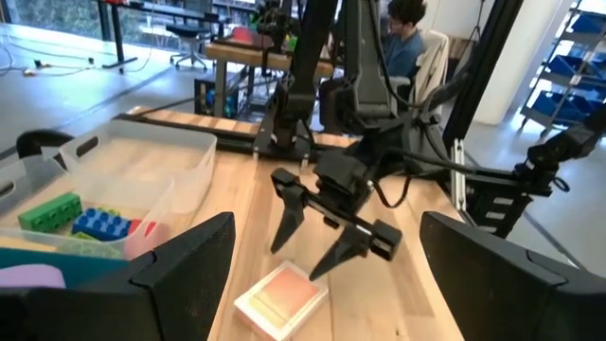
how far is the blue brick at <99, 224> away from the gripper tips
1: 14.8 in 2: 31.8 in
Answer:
1
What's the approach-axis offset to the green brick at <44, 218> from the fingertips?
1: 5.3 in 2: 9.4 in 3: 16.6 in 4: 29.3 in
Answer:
2
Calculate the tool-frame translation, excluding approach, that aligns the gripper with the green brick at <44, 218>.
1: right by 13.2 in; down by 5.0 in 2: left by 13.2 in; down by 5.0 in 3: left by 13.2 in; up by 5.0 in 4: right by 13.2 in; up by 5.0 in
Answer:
2
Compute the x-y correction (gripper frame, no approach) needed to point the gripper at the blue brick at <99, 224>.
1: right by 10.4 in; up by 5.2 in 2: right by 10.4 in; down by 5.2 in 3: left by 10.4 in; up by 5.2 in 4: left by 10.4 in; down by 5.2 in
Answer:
4
